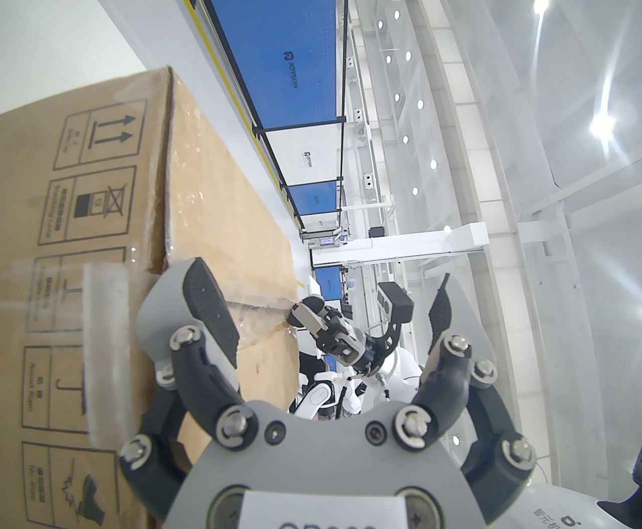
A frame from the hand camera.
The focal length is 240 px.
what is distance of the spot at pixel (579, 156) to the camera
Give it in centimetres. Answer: Looks like 336.9 cm.
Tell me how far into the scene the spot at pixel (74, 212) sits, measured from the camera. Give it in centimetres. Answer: The spot at pixel (74, 212) sits about 10.0 cm away.
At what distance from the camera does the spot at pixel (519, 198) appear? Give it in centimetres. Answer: About 461.0 cm from the camera.
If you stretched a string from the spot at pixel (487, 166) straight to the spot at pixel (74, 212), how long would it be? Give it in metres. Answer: I'd say 6.283 m.
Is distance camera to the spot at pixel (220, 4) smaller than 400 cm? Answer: Yes.
